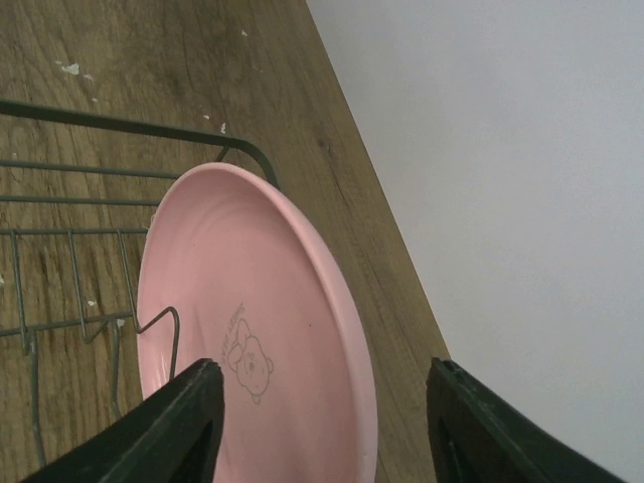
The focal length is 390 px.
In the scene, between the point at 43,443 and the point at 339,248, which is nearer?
the point at 43,443

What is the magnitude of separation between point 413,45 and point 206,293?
0.457 metres

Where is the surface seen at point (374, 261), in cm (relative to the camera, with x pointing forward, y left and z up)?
(47.7, -6.6, -2.4)

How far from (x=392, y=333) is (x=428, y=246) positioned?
5.27 inches

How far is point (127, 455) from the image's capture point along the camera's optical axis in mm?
53

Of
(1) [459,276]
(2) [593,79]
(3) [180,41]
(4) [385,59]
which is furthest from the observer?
(4) [385,59]

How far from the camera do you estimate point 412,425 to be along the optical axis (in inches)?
15.63

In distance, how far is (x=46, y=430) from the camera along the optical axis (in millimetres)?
222

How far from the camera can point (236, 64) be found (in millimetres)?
477

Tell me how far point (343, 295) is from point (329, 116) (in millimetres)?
467

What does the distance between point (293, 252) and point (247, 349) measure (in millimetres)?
62

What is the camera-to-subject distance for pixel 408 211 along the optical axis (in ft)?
1.745

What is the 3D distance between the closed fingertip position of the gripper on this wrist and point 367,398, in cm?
3.7

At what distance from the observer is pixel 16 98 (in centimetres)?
29.4

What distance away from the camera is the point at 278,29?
0.573m

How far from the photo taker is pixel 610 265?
1.207 ft

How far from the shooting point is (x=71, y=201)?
27.7 cm

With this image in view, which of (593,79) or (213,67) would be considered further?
(213,67)

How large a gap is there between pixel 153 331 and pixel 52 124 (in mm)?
187

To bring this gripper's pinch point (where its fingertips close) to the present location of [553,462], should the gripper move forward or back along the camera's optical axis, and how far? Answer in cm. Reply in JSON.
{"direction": "back", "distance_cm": 4.3}

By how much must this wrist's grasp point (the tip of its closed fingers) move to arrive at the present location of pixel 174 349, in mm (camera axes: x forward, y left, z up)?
(141, 89, -31)

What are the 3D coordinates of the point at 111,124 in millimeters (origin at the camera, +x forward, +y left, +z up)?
(205, 110, 62)

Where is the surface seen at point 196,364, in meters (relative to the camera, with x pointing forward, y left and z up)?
(0.086, 0.027, -0.027)

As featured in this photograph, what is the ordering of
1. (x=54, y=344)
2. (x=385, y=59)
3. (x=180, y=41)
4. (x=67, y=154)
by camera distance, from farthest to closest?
(x=385, y=59), (x=180, y=41), (x=67, y=154), (x=54, y=344)

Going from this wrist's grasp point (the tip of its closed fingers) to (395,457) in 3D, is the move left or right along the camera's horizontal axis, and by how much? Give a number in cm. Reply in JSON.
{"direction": "right", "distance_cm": 7.0}

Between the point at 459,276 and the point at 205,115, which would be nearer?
the point at 205,115
